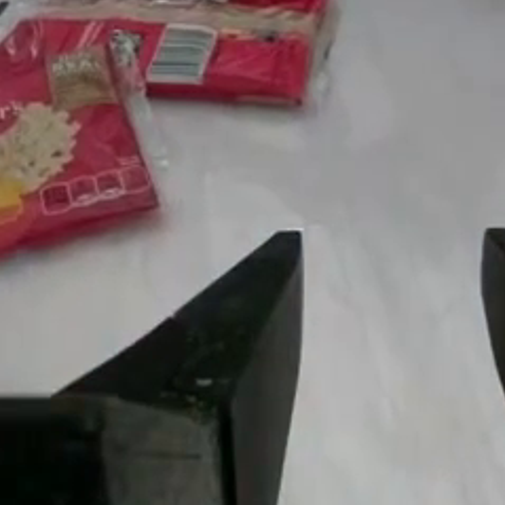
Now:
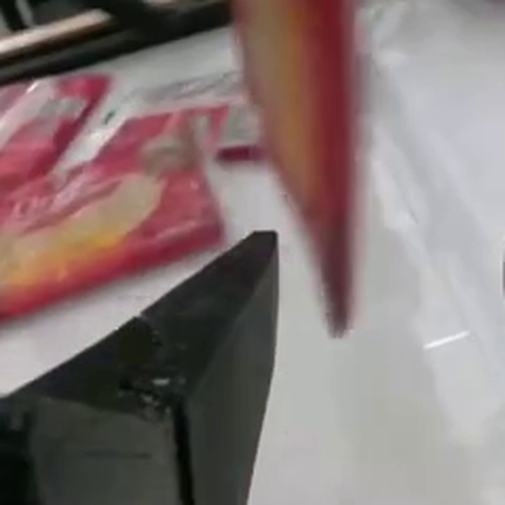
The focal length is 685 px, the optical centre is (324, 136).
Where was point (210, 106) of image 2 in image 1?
[139, 21]
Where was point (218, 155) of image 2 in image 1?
[147, 93]
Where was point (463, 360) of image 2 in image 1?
[468, 435]
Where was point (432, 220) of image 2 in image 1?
[419, 228]
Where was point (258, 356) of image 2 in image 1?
on the gripper
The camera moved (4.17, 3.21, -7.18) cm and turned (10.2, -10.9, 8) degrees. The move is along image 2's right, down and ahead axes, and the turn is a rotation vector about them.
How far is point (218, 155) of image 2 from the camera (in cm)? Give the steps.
In image 1: (147, 93)
Lens distortion: small
Corrected for the turn = (147, 93) rotated by (-10.2, 10.9, -8) degrees = (284, 230)
Shift in y = 230 − 155 = 75 px
Pixels from centre = 230 − 136 = 94 px
Depth = (focal length × move down − pixels from centre × move ahead) / shift = (685 × 3.21 − 94 × (-7.18)) / 75 = (2198.85 − (-674.92)) / 75 = 2873.77 / 75 = 38.3 cm
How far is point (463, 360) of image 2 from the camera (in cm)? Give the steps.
In image 1: (468, 435)
Lens distortion: small
Corrected for the turn = (468, 435) rotated by (-10.2, 10.9, -8) degrees = (693, 585)
Shift in x = 693 − 463 = 230 px
Pixels from centre = 693 − 324 = 369 px
Depth = (focal length × move right − pixels from centre × move ahead) / shift = (685 × 4.17 − 369 × (-7.18)) / 230 = (2856.45 − (-2649.42)) / 230 = 5505.87 / 230 = 23.9 cm
